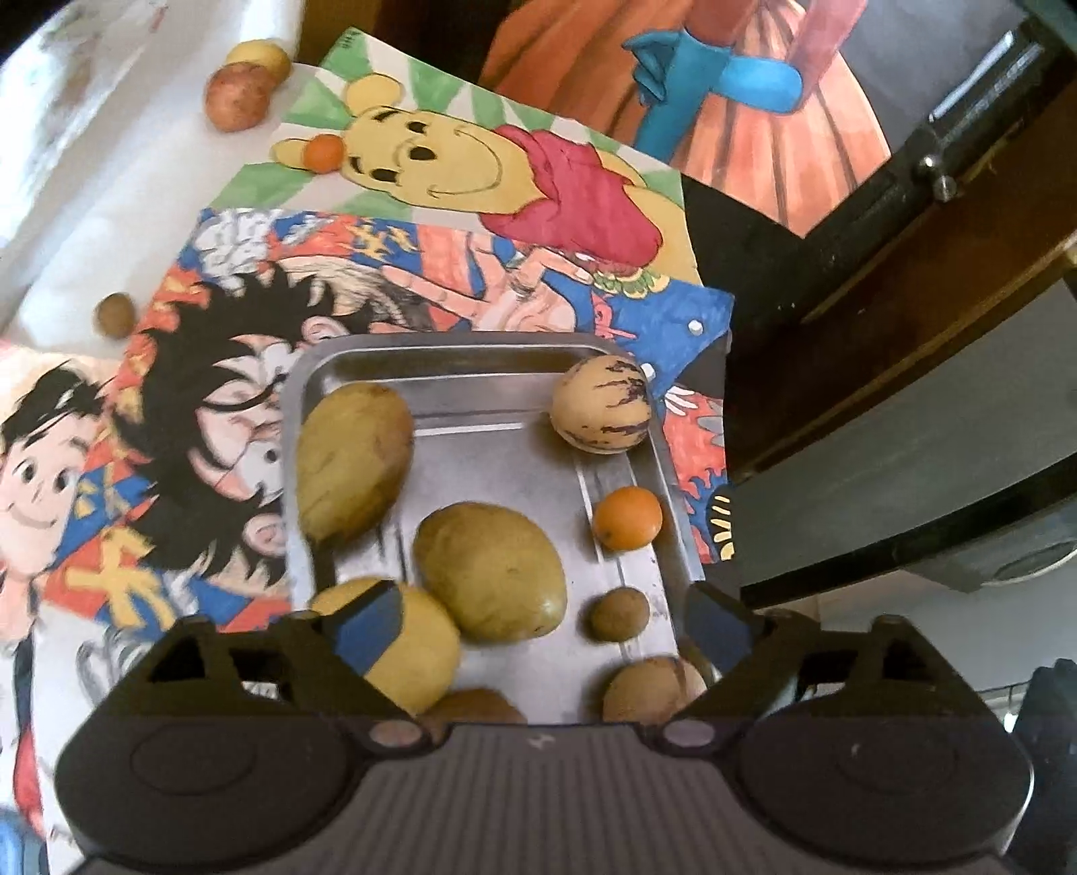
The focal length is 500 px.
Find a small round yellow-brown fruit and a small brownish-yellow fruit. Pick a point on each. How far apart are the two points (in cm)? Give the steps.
Small round yellow-brown fruit: pixel (600, 411), depth ≈ 24.2 cm
Small brownish-yellow fruit: pixel (618, 615), depth ≈ 22.9 cm
Offset across the image ≈ 9.8 cm
Depth offset = 24.2 - 22.9 = 1.3 cm
Distance = √(offset across the image² + depth offset²) = √(9.8² + 1.3²) = 9.9 cm
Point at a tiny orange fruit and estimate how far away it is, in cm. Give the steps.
Position in the image: (626, 521)
Edges: (593, 518), (662, 518)
Span in the image = 662 - 593 = 69 px
Real span ≈ 3.5 cm
Depth = focal length × real span / span in the image = 500 × 3.5 / 69 = 25.4 cm
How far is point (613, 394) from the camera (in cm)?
24.1
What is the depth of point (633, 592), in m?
0.23
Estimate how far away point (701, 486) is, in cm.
30.2
